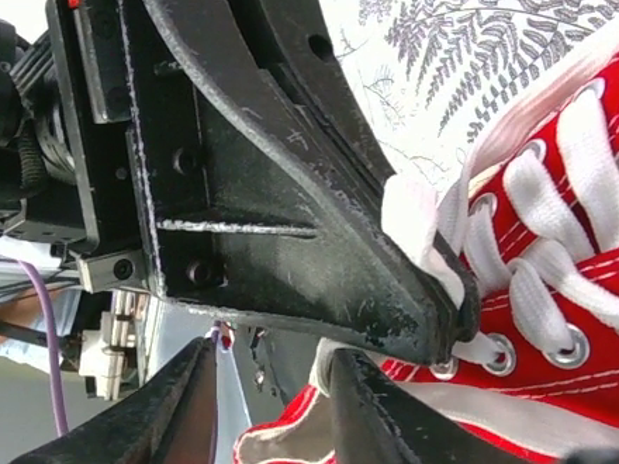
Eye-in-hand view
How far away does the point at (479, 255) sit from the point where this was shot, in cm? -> 14.3 cm.
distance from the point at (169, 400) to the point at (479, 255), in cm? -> 8.0 cm.
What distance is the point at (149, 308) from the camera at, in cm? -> 102.5 cm.
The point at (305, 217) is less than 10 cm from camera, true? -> No.
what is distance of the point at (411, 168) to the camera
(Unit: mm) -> 283 mm.
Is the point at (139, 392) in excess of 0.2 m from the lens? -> No.
